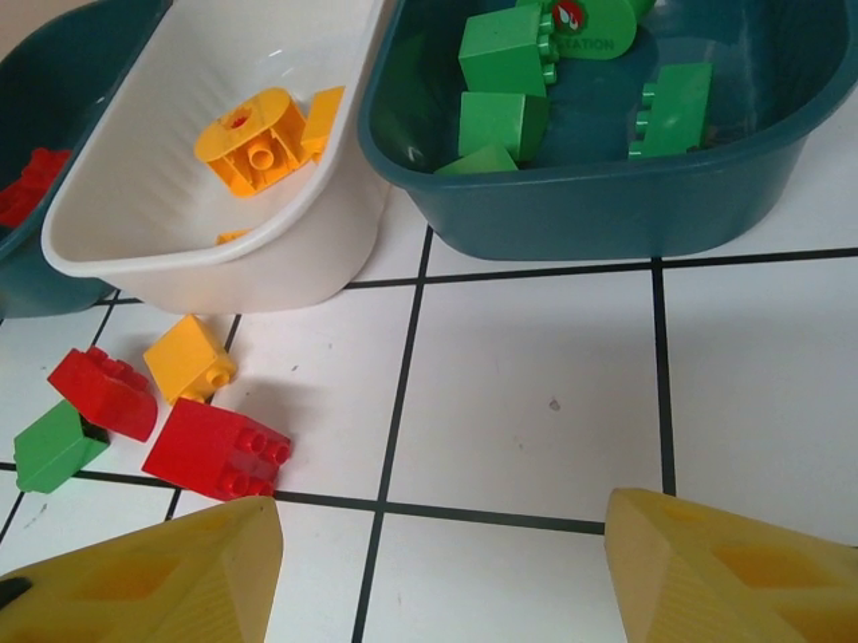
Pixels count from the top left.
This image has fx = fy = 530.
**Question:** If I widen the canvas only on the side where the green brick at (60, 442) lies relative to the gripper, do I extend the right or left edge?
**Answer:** left

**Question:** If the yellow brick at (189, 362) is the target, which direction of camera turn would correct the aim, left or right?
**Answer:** left

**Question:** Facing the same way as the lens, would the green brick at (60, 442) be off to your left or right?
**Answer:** left

